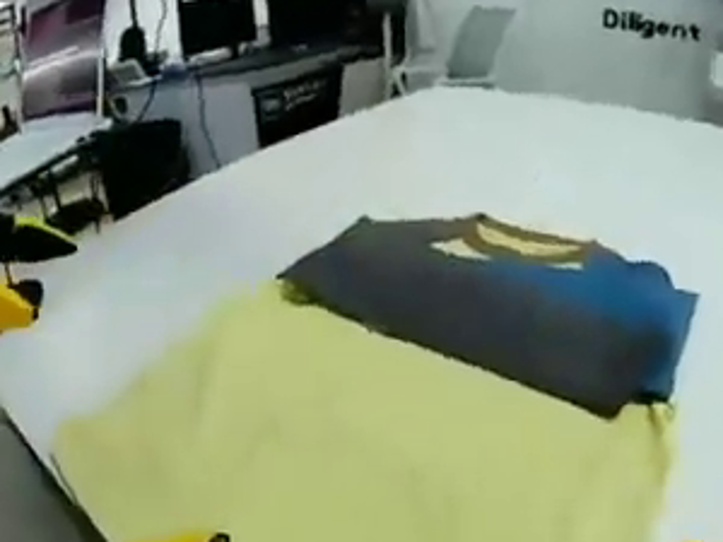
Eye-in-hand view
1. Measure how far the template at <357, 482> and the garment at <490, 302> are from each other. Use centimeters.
Looks like 18.5 centimeters.
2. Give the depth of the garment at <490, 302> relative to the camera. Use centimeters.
Maybe 38.5 centimeters.
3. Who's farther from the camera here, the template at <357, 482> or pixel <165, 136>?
Pixel <165, 136> sits farther back.
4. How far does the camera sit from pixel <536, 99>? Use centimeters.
106.3 centimeters.
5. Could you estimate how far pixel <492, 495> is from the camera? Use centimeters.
24.0 centimeters.
